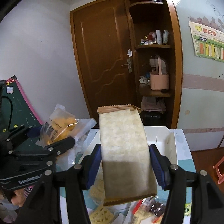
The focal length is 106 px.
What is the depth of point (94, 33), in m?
1.06
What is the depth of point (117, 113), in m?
0.14
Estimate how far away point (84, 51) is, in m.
1.23
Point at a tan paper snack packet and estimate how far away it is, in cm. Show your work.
Location: (125, 155)
Opposite edges: (101, 156), (149, 152)
Size in pixels = √((149 - 101)² + (156 - 152)²) = 48 px
True size ≈ 5.1 cm
Distance from the camera = focal length · true size / size in pixels = 106 · 5.1 / 48 = 11.3 cm
